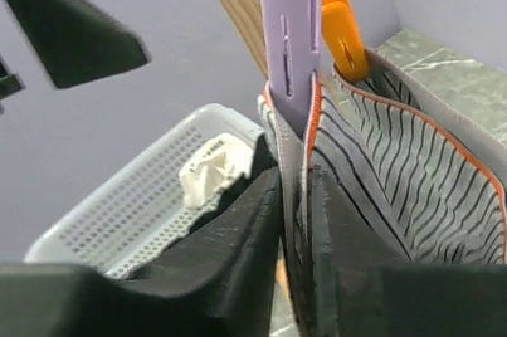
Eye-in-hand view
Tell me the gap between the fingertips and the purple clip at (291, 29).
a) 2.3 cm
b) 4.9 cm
b) 4.9 cm
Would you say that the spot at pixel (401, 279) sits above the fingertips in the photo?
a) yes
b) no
b) no
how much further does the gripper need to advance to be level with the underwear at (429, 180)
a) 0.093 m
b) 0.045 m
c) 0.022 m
c) 0.022 m
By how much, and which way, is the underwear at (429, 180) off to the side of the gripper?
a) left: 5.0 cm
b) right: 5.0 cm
b) right: 5.0 cm
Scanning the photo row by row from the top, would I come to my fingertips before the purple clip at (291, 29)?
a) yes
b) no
b) no
